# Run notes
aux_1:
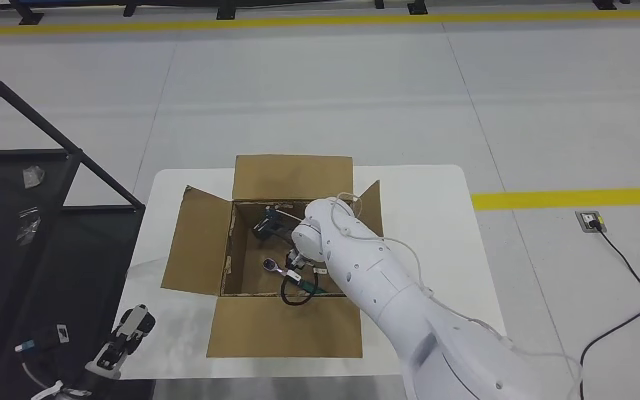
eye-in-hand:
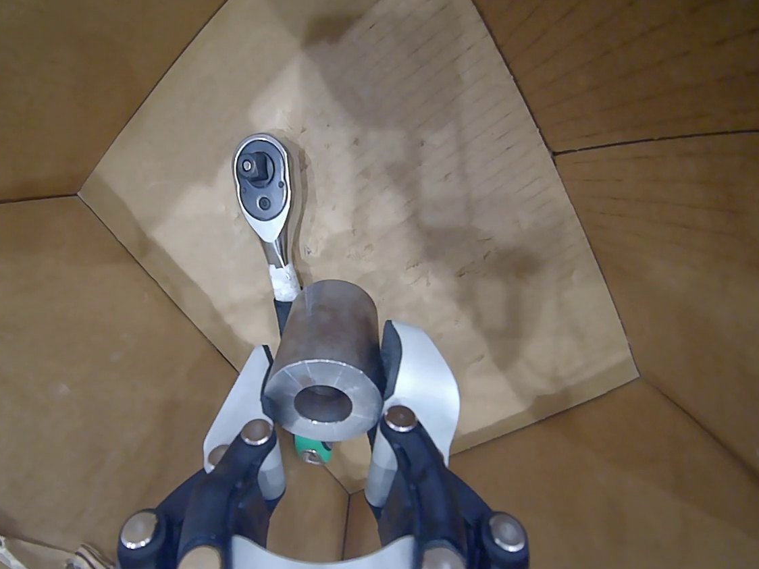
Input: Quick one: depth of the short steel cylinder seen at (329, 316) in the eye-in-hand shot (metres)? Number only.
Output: 0.111
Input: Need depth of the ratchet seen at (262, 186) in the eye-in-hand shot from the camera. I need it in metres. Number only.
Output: 0.154
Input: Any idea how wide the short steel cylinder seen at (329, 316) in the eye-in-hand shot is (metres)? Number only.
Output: 0.035
